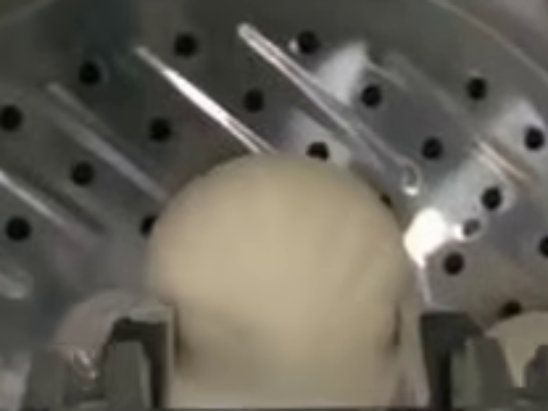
- camera to the point at <443, 241> distance pls
- 266 millimeters
- Quick check: how far is the point at <296, 125> from the point at <441, 85>?
- 45 millimeters
- What is the distance between the camera and the point at <291, 77>?
- 249 millimeters
- What distance separates the point at <414, 27> from the camera?
- 253 millimeters
